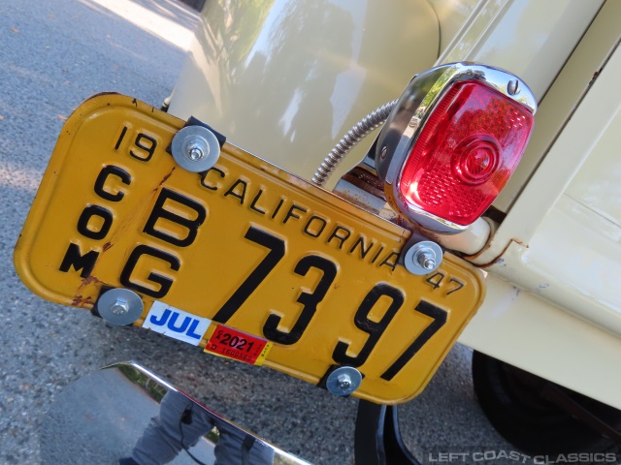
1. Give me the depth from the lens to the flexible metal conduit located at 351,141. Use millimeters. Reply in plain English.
The estimated depth of the flexible metal conduit located at 351,141 from the camera is 726 mm.
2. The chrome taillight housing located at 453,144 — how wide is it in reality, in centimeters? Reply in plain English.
To fit around the chrome taillight housing located at 453,144, the fingers should spread 9.5 cm.
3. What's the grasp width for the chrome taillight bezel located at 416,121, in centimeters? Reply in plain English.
The breadth of the chrome taillight bezel located at 416,121 is about 10.1 cm.
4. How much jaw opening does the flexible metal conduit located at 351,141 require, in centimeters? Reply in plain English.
The true width of the flexible metal conduit located at 351,141 is 1.2 cm.
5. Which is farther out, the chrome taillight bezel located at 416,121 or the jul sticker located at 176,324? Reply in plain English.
Of the chrome taillight bezel located at 416,121 and the jul sticker located at 176,324, the more distant from the viewpoint is the jul sticker.
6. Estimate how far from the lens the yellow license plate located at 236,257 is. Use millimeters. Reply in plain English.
The camera sees the yellow license plate located at 236,257 at a depth of 697 mm.
